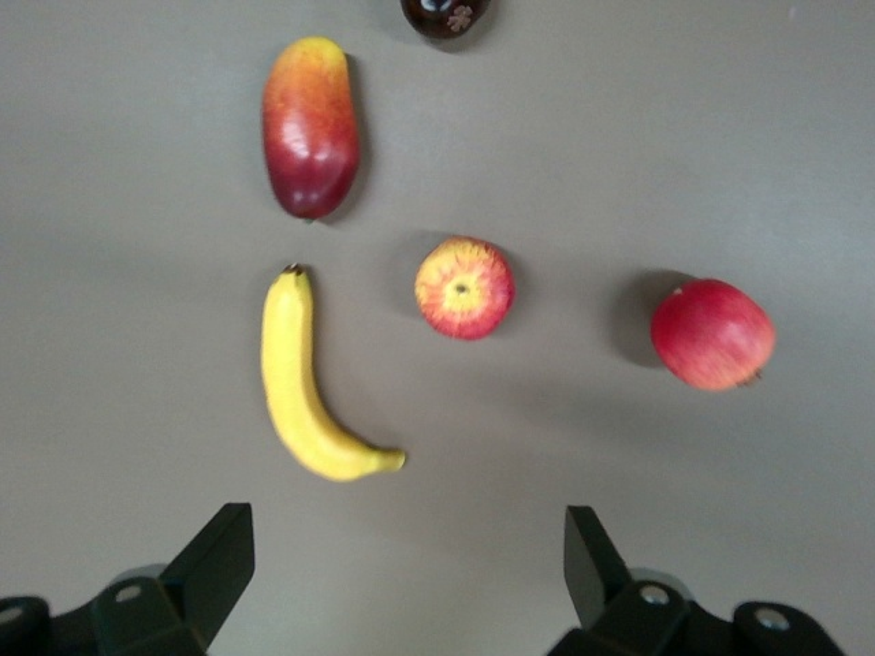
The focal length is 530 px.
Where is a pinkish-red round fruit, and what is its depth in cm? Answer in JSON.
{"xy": [712, 335], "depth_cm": 34.8}
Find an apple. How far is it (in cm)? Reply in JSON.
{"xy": [462, 287], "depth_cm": 36.1}
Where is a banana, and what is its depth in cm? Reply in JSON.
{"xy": [335, 454], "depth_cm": 44.0}
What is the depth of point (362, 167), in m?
0.408
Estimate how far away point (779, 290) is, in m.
0.405
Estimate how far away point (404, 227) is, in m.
0.417
